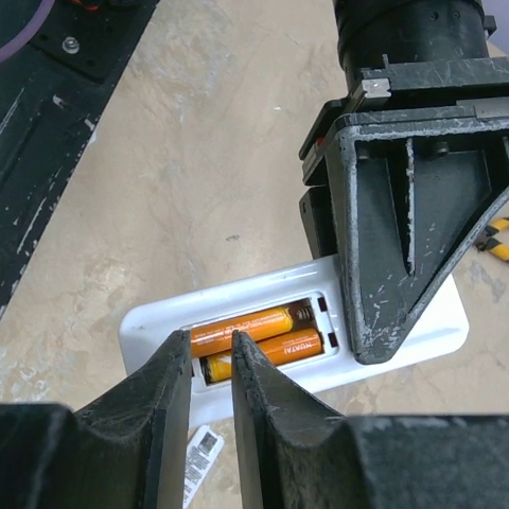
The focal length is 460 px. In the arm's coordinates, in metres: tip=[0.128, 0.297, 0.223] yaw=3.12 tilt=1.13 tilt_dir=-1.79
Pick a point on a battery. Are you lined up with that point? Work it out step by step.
Battery: at (292, 347)
Where the gripper would land, going straight down: (105, 370)
Offset right in the image ≈ 0.035 m
Offset up in the image ≈ 0.001 m
Image right, in the arm's axes = (cos(yaw), sin(yaw)) = (cos(3.12), sin(3.12)) = (-1.000, 0.022)
Image up, in the arm's axes = (-sin(yaw), cos(yaw)) = (-0.022, -1.000)
Move = offset right · image right + offset up · image up = 0.035 · (-1.000, 0.022) + 0.001 · (-0.022, -1.000) = (-0.035, 0.000) m
New position = tip + move = (0.128, 0.297) + (-0.035, 0.000) = (0.093, 0.297) m
Distance to move = √((-0.035)² + 0.000²) = 0.035 m
Lined up (within 0.02 m)? 0.035 ≥ 0.02, so no
